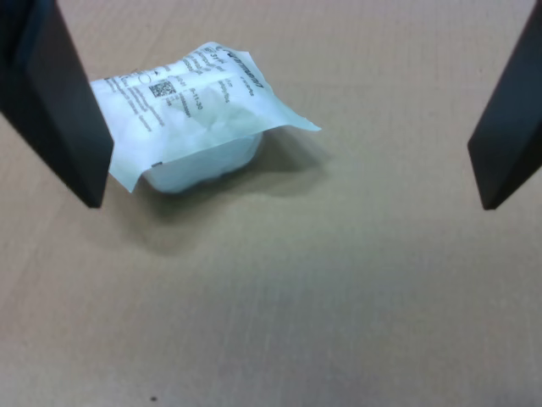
Please tell me the depth of the cotton packet at x=190, y=114 as seen from the camera. Give it in m.
about 0.193 meters
What's the distance from my viewpoint to pixel x=87, y=380? Give it in m.
about 0.163 meters
Which is further into the scene, pixel x=102, y=334 or pixel x=396, y=37?
pixel x=396, y=37
Looking at this photo, what's the depth of pixel x=218, y=152? Give it in m.
about 0.198 meters
What distance separates pixel x=488, y=290 from the camera? Give it in m.
about 0.173 meters
Estimate the real-world distance between pixel x=102, y=334 and the cotton packet at x=190, y=114. Give it in m.
about 0.082 meters
depth of pixel x=414, y=92
Give it in m.
about 0.242 meters
